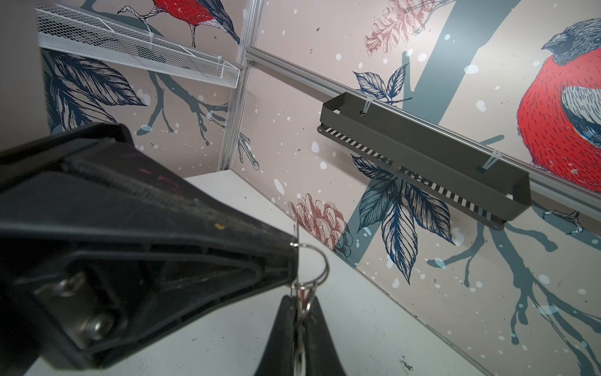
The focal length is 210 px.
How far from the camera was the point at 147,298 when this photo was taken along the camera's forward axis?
83mm

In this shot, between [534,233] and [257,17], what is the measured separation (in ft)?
3.012

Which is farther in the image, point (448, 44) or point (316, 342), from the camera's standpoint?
point (448, 44)

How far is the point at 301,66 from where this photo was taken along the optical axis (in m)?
0.631

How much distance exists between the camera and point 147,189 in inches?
2.74

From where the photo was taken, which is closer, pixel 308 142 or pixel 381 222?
pixel 381 222

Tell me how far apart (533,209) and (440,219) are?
0.167m

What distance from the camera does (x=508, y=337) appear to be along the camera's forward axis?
50.0cm

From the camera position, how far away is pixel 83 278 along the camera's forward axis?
63 mm

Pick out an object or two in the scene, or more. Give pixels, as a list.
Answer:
- small metal ring (320, 263)

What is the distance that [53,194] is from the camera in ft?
0.185

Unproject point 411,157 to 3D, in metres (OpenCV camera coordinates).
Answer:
(0.210, -0.049, 0.398)

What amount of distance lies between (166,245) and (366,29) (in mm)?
662

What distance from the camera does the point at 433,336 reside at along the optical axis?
0.539 meters

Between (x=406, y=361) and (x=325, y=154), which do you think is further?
(x=325, y=154)

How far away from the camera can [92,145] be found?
7.6cm

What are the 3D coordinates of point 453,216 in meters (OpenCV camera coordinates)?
(0.382, 0.074, 0.524)

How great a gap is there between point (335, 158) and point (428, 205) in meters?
0.279
